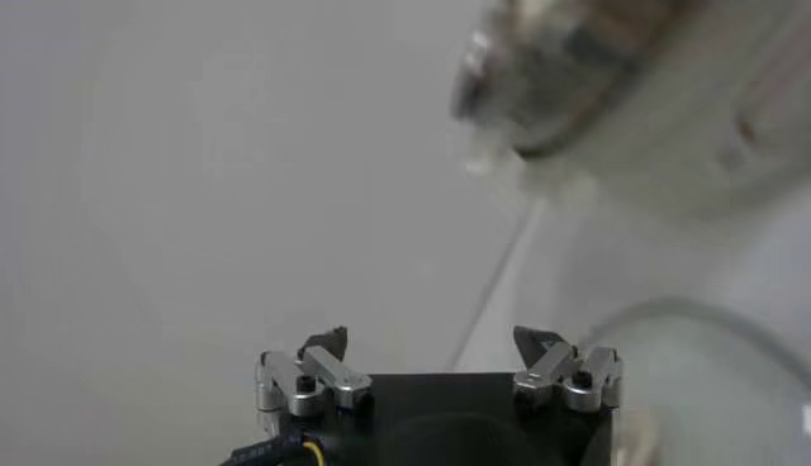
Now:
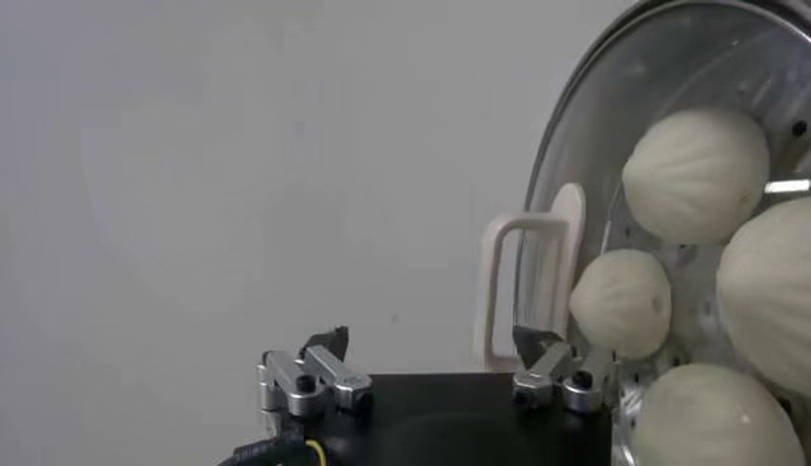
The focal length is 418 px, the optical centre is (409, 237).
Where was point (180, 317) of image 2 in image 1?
out of view
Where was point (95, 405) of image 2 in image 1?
[99, 36]
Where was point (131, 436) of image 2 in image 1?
[125, 74]
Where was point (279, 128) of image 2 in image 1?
out of view
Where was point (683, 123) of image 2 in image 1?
out of view
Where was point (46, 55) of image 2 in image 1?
out of view
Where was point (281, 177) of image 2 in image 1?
out of view
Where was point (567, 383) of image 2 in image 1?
on the gripper
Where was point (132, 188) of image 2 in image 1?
out of view
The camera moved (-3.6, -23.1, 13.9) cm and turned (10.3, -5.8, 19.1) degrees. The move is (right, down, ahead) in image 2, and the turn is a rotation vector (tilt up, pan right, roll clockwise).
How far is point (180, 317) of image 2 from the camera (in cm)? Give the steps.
In image 1: out of view, so can't triangulate
Depth ≈ 51.0 cm
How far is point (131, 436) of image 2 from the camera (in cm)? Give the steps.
In image 1: (125, 74)
Lens distortion: small
Corrected for the turn = (125, 74) rotated by (-10.3, 5.8, -19.1) degrees = (168, 246)
Disparity in y = 246 - 436 = -190 px
Pixels from centre = 246 - 237 = 9 px
Depth = (focal length · move down - pixels from centre · move ahead) / disparity = (418 · (-23.1) - 9 · 13.9) / (-190) = (-9655.8 - 125.1) / (-190) = -9780.9 / (-190) = 51.5 cm
